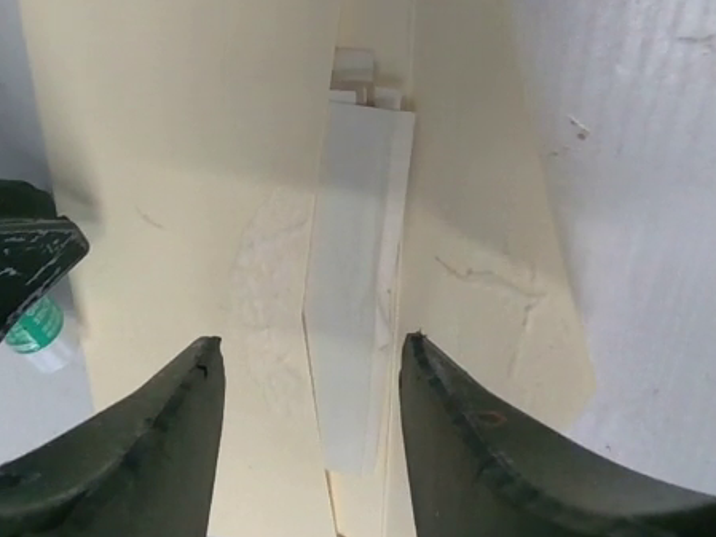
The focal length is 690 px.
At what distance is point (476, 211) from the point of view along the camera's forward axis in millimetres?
190

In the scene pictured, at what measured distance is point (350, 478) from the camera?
242 millimetres

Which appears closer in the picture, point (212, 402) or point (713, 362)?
point (212, 402)

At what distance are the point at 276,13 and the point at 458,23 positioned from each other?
1.83 inches

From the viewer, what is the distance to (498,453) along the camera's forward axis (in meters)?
0.084

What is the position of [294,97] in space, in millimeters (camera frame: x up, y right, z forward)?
(46, -18, 186)

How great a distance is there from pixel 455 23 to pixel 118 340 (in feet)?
0.498

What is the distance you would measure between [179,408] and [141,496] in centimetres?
2.3

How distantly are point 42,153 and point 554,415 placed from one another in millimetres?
178

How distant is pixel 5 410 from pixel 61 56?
5.81 inches

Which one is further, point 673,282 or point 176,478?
point 673,282

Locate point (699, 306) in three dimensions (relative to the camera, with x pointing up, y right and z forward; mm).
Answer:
(-10, 91, 190)

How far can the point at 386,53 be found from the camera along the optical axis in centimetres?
17.6

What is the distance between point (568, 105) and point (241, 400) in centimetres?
14.1

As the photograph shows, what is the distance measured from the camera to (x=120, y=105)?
19.6cm

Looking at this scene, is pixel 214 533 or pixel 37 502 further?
pixel 214 533

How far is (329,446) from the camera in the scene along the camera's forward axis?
0.237m

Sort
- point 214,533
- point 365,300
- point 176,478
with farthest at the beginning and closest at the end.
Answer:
point 214,533 → point 365,300 → point 176,478

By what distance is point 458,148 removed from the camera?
18.3cm

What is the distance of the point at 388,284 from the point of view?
20.5 cm

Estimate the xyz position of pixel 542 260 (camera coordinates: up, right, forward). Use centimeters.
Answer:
(0.2, 5.0, 19.3)

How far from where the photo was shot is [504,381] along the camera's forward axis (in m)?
0.212

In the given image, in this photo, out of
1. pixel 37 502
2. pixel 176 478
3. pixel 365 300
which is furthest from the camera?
pixel 365 300
